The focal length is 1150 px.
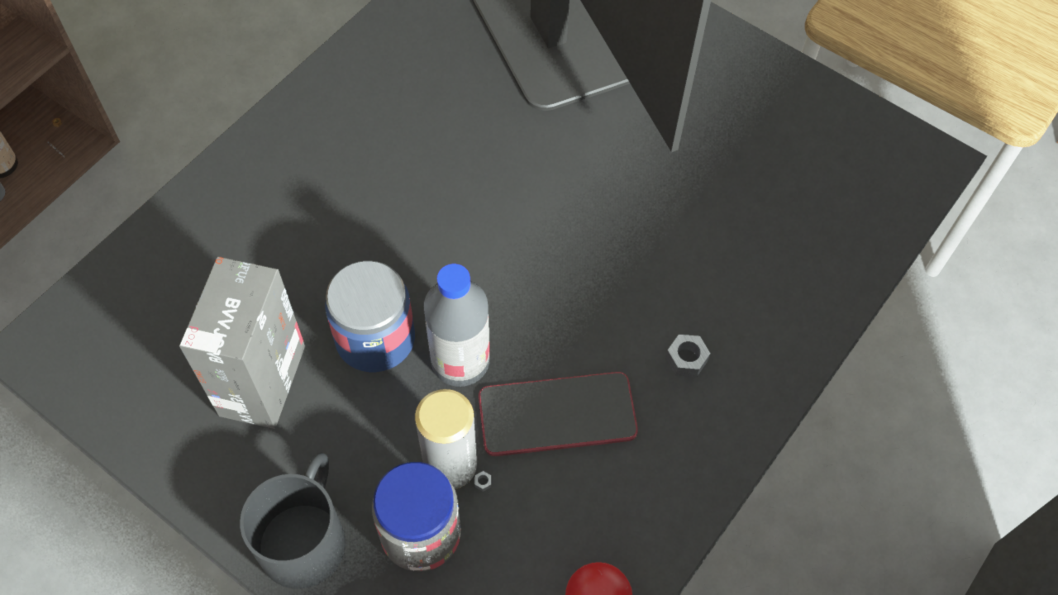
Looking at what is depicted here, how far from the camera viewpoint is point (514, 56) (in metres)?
1.40

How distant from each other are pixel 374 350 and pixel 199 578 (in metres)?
1.00

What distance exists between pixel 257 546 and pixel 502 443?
10.15 inches

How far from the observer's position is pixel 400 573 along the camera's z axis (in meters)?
1.11

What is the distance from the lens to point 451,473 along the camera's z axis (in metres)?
1.10

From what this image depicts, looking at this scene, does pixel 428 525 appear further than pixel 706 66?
No

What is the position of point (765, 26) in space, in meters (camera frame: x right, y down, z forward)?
(0.532, -0.610, 2.582)

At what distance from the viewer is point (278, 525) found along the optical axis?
3.685ft

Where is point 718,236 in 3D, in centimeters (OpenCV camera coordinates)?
(21.4, -6.9, 129.6)

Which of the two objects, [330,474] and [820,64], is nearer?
[330,474]

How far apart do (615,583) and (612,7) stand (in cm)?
60.1

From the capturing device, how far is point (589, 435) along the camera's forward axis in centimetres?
116.9

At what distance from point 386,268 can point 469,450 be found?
0.683 ft

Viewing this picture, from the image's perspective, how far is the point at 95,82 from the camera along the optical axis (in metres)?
2.47

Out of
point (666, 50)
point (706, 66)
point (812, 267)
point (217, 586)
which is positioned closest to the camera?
point (666, 50)

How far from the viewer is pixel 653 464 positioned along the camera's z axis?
3.820 ft

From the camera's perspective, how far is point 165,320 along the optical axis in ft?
4.05
